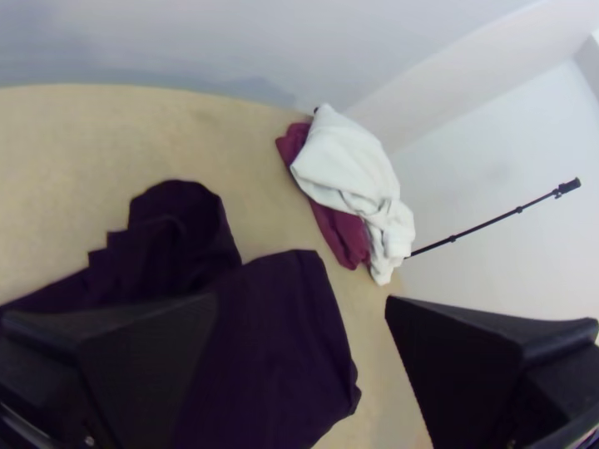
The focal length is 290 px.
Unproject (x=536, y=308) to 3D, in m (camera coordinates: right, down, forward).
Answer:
(1.412, 0.495, 1.223)

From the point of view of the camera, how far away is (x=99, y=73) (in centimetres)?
30.1

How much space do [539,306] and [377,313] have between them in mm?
1570

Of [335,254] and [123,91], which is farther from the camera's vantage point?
[335,254]

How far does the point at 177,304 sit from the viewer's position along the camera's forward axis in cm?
7.7

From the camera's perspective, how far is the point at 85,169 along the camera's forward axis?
0.18 meters

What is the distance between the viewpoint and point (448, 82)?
2.927ft

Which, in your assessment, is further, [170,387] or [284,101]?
[284,101]

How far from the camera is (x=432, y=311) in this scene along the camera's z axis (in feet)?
0.24

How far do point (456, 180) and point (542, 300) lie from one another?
921mm

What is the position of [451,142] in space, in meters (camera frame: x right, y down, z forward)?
(0.885, -0.483, 1.464)

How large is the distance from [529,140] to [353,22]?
1.41 metres

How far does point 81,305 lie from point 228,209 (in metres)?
0.17

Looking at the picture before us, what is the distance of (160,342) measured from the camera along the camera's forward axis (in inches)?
2.56

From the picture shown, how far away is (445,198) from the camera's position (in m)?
1.53

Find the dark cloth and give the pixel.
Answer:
(271, 350)

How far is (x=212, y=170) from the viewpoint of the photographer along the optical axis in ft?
0.95
